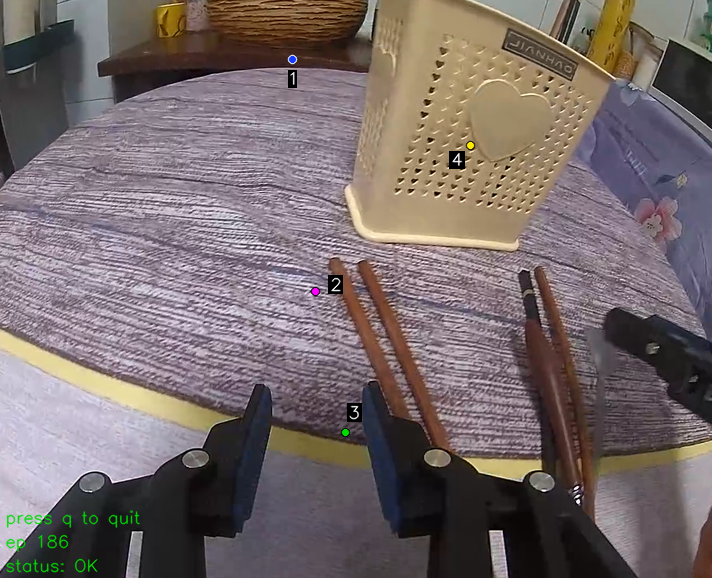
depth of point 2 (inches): 7.3
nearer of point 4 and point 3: point 3
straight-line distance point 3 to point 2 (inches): 3.0
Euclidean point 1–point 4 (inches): 22.6
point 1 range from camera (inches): 22.8
